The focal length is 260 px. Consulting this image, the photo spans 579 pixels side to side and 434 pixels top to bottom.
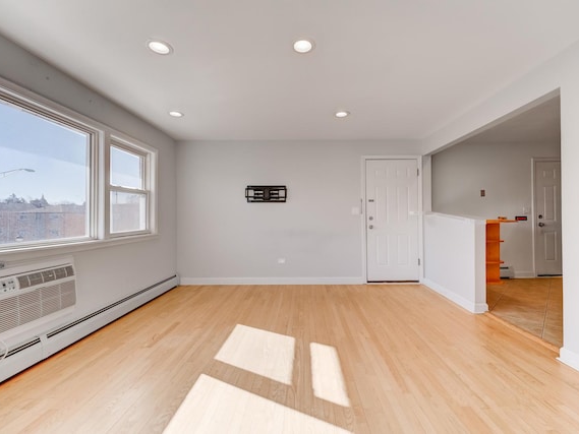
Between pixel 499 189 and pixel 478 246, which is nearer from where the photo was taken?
pixel 478 246

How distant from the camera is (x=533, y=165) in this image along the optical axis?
14.2 ft

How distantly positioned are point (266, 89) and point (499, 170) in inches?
169

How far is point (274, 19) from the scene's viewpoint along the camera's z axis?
162cm

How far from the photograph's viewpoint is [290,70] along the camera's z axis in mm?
2169

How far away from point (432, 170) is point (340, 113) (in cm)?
229

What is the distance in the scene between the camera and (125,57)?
2056 mm

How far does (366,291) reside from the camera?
379cm

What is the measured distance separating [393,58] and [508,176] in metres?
3.86

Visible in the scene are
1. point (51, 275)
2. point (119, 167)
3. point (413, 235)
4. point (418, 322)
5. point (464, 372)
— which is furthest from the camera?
point (413, 235)

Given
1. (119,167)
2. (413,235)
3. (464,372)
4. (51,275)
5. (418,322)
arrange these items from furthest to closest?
1. (413,235)
2. (119,167)
3. (418,322)
4. (51,275)
5. (464,372)

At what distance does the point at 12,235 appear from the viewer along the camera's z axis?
2030 mm

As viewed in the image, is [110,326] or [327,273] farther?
[327,273]

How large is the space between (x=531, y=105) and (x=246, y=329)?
10.8 feet

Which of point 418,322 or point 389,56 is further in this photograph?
point 418,322

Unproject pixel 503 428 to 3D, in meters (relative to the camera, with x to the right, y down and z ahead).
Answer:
(1.10, 1.09, 1.30)

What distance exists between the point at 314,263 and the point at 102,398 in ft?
9.97

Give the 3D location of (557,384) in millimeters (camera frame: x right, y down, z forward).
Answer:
(1730, 1084, 1610)

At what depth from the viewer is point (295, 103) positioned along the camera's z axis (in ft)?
9.21

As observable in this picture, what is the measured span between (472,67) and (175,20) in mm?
2261

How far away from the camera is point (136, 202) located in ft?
11.5

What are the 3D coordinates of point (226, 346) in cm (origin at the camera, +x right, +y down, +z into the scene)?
(-53, 110, 224)

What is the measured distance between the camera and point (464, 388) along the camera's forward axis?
5.27 ft
